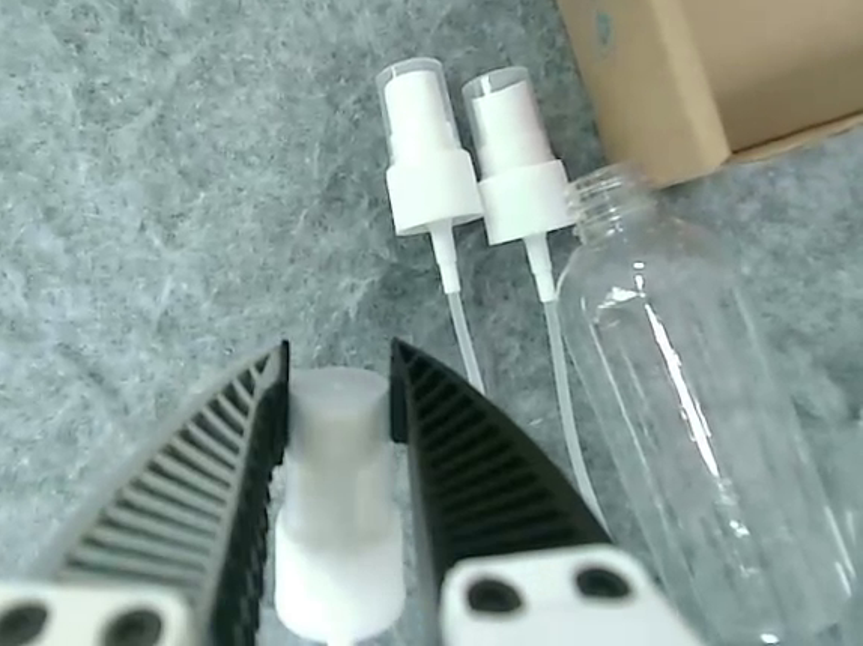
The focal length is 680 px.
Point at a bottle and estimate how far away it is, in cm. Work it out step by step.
Location: (707, 446)
Edge pixels: (606, 441), (772, 376)
Size in the image = sqrt((772 - 606)**2 + (441 - 376)**2) = 178 px
Real size ~ 4.4 cm
Distance = focal length * real size / size in the image = 680 * 4.4 / 178 = 16.8 cm
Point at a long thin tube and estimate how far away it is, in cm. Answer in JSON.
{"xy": [463, 337], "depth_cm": 17.4}
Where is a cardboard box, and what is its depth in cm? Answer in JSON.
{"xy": [717, 33], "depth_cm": 17.1}
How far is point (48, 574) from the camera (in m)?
0.079
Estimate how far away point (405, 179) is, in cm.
15.6
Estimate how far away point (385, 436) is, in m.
0.131
